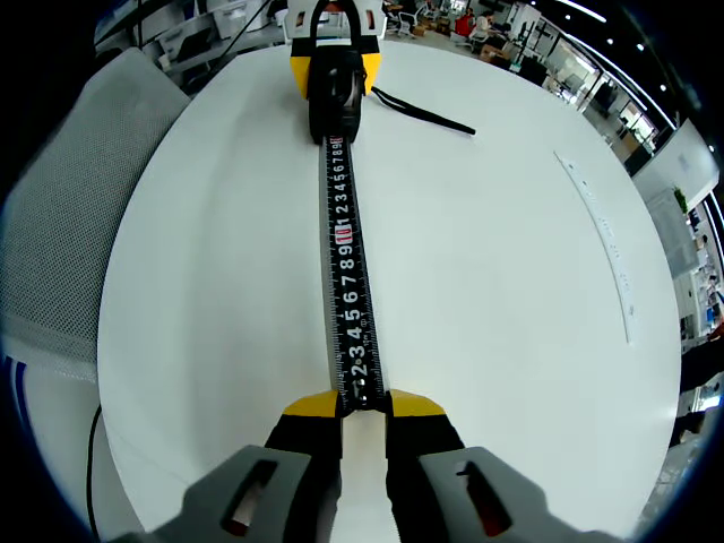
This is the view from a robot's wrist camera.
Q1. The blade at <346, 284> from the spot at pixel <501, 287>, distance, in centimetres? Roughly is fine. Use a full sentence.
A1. A string stretched from the blade at <346, 284> to the spot at pixel <501, 287> would measure 11 centimeters.

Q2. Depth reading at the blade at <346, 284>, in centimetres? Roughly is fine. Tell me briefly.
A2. The blade at <346, 284> is at a depth of 13 centimeters.

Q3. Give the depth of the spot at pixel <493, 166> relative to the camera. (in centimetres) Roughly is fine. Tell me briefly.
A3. The depth of the spot at pixel <493, 166> is 20 centimeters.

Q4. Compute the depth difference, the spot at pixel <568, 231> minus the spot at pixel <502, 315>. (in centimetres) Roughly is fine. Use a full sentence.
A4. How much farther the spot at pixel <568, 231> is than the spot at pixel <502, 315> from the camera: 4 centimeters.

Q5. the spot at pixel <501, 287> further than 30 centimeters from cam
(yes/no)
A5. No

